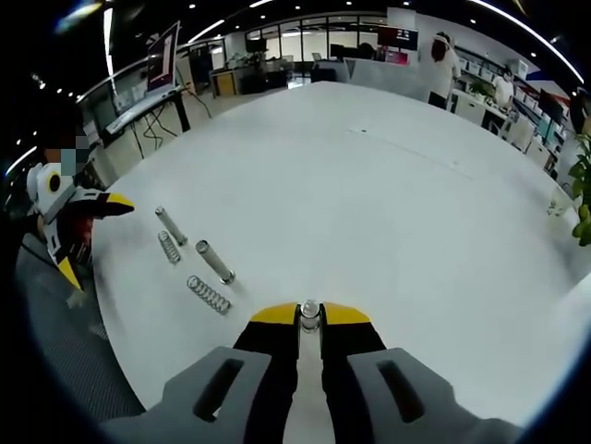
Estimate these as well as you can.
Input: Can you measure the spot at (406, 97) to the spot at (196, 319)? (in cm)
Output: Roughly 109.0 cm in a straight line.
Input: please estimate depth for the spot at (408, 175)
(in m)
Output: 0.283 m from the camera.
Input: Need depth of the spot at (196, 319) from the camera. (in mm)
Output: Its depth is about 151 mm.
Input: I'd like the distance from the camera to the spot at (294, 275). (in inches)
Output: 7.2 in from the camera.
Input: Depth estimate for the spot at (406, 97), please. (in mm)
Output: Depth: 724 mm.
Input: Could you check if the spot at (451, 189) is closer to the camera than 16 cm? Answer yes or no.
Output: No
